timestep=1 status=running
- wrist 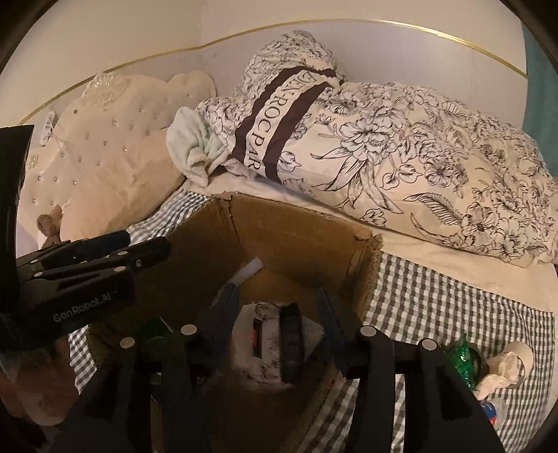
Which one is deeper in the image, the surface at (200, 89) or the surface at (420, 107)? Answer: My answer is the surface at (200, 89).
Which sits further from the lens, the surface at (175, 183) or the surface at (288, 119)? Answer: The surface at (175, 183) lies farther out.
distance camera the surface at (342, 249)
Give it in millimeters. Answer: That's 242 mm.
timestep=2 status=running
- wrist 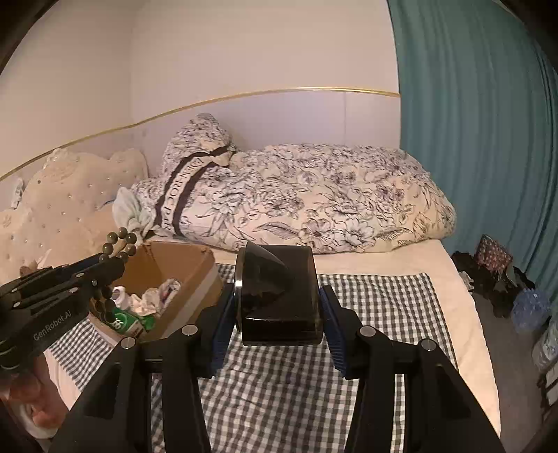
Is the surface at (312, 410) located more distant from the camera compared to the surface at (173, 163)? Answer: No.
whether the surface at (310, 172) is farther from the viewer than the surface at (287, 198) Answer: Yes.
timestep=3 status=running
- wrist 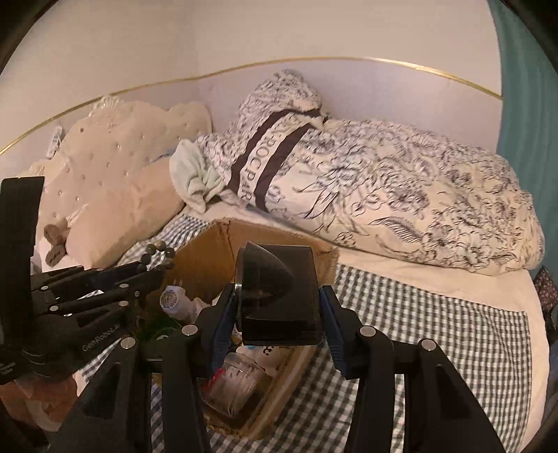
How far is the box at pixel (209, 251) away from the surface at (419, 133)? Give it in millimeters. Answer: It comes to 714 mm.
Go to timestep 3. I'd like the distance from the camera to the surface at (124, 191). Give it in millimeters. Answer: I'd estimate 605 mm.
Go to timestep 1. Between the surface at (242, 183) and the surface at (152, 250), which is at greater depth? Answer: I think the surface at (242, 183).
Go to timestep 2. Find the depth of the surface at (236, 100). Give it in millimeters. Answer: Close to 1159 mm.
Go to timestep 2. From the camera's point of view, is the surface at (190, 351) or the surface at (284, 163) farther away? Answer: The surface at (284, 163) is further away.
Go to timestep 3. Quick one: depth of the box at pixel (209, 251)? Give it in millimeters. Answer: Close to 371 mm.
